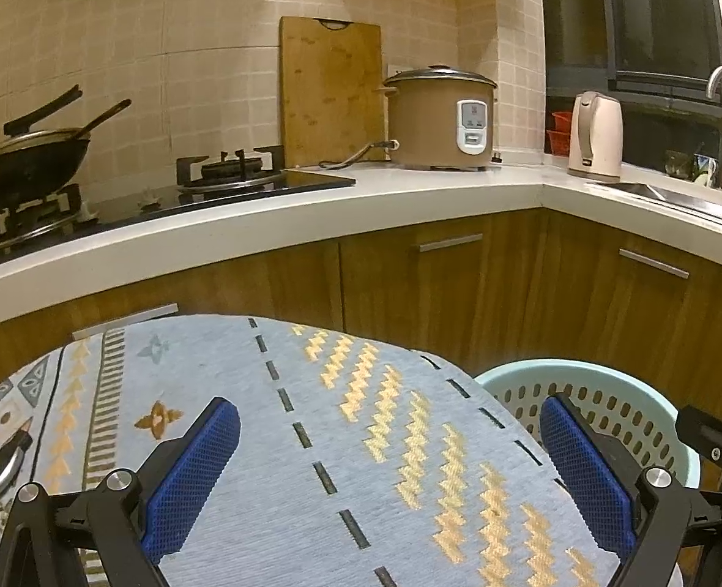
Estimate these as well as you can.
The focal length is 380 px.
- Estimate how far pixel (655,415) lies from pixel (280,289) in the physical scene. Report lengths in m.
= 0.486
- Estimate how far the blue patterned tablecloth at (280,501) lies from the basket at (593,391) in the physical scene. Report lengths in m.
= 0.379
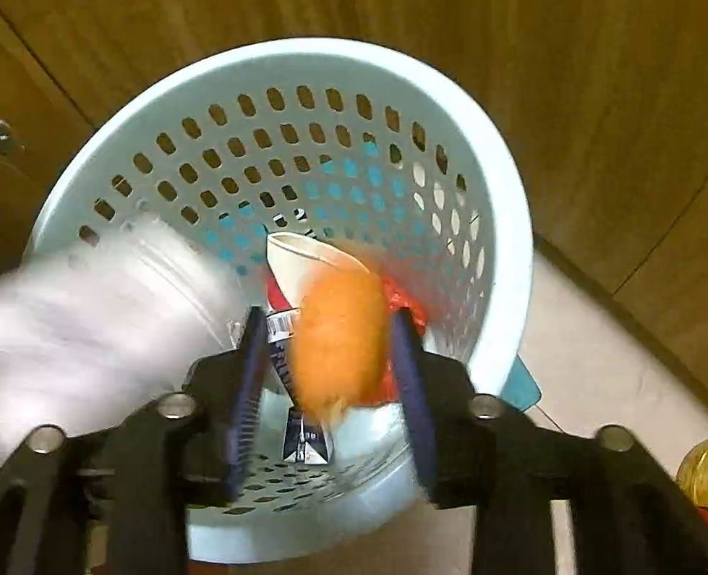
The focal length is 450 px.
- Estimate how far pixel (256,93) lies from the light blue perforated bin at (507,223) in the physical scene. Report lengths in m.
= 0.183
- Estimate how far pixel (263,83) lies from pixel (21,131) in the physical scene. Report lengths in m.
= 0.341
